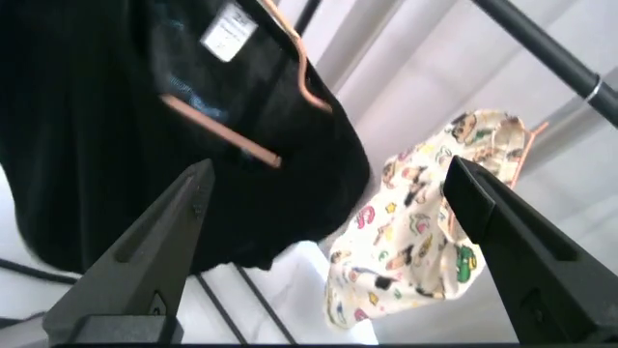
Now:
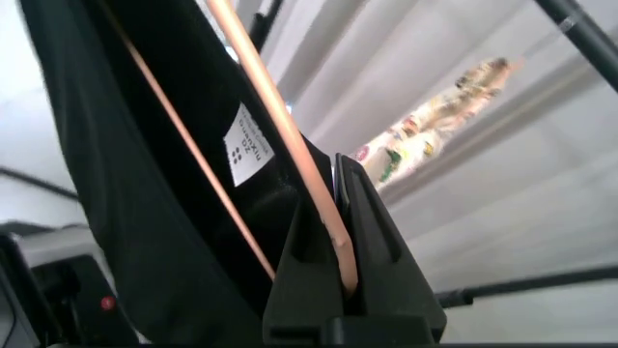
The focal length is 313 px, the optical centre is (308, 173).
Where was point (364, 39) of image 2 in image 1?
[352, 98]
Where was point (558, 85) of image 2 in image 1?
[548, 138]
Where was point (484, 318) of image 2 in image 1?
out of view
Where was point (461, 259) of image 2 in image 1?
[470, 314]
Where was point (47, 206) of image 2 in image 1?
[12, 291]
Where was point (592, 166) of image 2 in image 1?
[592, 213]
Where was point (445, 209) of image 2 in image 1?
hidden
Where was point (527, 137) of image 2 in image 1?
[525, 187]
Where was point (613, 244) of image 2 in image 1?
out of view
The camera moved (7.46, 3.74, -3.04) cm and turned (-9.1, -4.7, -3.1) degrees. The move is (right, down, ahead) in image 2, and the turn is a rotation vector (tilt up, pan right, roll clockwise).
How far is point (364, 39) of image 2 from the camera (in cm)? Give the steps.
In image 1: (352, 98)
Lens distortion: small
Corrected for the turn = (352, 98) rotated by (9.1, 4.7, 3.1) degrees = (387, 45)
Disparity in x = 387 - 364 = 23 px
Pixels from centre = 387 - 308 = 79 px
Depth = (focal length * move right - pixels from centre * move ahead) / disparity = (313 * 7.46 - 79 * (-3.04)) / 23 = (2334.98 - (-240.16)) / 23 = 2575.14 / 23 = 112.0 cm
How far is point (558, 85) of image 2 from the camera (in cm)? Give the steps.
In image 1: (548, 138)
Lens distortion: small
Corrected for the turn = (548, 138) rotated by (9.1, 4.7, 3.1) degrees = (603, 97)
Disparity in x = 603 - 558 = 45 px
Pixels from centre = 603 - 308 = 295 px
Depth = (focal length * move right - pixels from centre * move ahead) / disparity = (313 * 7.46 - 295 * (-3.04)) / 45 = (2334.98 - (-896.8)) / 45 = 3231.78 / 45 = 71.8 cm
